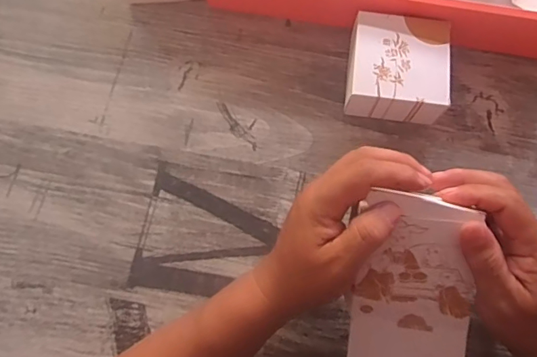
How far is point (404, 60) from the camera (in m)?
0.420
